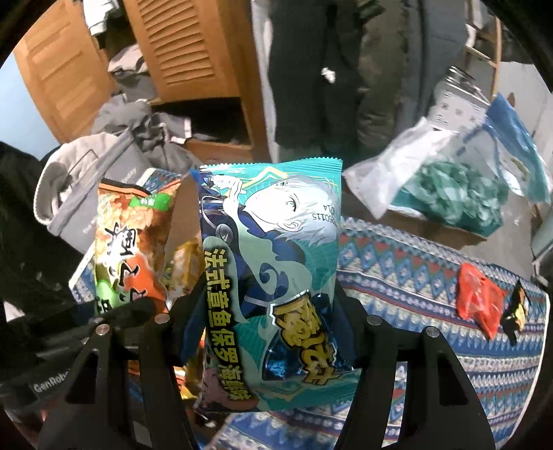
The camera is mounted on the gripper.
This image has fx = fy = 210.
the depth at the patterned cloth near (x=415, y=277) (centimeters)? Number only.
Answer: 26.9
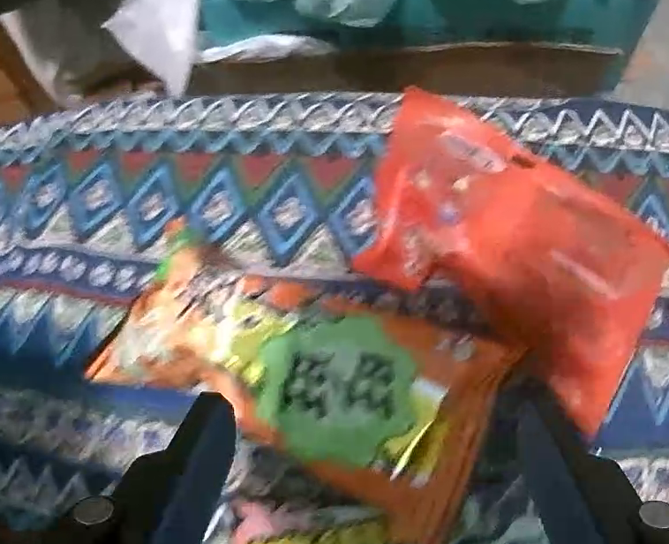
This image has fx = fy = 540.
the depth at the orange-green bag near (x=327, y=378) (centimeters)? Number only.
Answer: 19.3
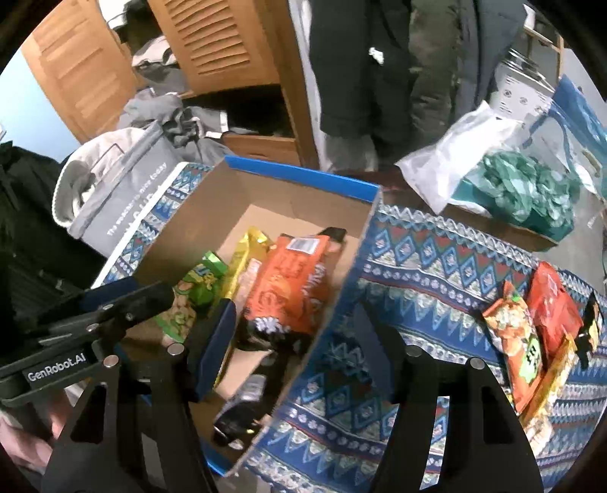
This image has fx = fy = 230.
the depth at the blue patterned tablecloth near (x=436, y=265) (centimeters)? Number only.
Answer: 25.2
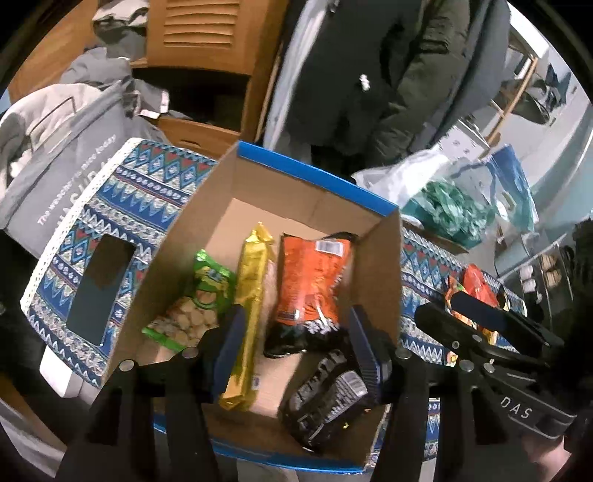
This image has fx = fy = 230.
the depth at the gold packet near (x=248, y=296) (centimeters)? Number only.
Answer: 24.1
